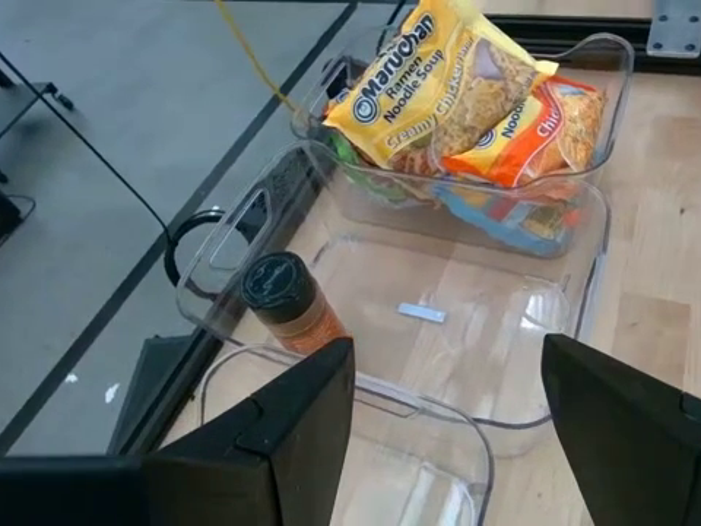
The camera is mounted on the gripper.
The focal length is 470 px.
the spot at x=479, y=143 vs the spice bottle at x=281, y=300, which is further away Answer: The spot at x=479, y=143.
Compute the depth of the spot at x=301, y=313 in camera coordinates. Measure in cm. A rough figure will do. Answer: About 31 centimeters.
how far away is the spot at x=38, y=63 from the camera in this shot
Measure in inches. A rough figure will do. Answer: About 120 inches.
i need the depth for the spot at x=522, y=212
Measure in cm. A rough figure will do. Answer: About 36 centimeters.
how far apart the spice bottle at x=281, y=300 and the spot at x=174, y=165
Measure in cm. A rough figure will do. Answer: About 198 centimeters.
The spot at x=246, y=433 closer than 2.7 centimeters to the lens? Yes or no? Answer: No.
